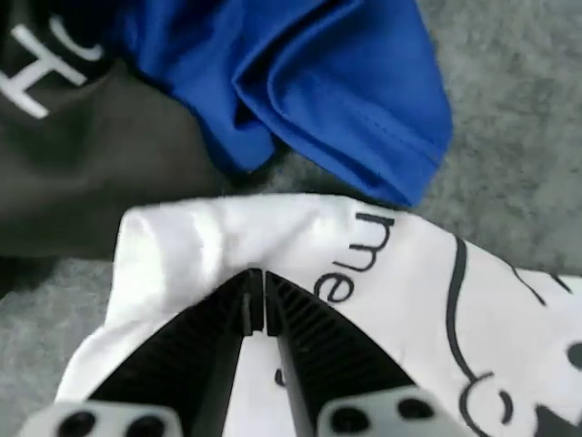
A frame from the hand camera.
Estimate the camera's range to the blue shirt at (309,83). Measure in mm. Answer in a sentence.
From where the picture was taken, the blue shirt at (309,83) is about 111 mm away.
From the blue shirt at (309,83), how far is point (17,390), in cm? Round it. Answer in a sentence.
The straight-line distance between the blue shirt at (309,83) and point (17,390) is 14 cm.
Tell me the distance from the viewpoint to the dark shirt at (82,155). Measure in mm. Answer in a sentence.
Looking through the camera, the dark shirt at (82,155) is about 99 mm away.
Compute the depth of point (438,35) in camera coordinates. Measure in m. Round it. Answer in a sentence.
In camera coordinates, point (438,35) has a depth of 0.12 m.
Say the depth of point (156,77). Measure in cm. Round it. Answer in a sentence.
Relative to the camera, point (156,77) sits at a depth of 11 cm.
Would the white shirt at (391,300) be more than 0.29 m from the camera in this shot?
No
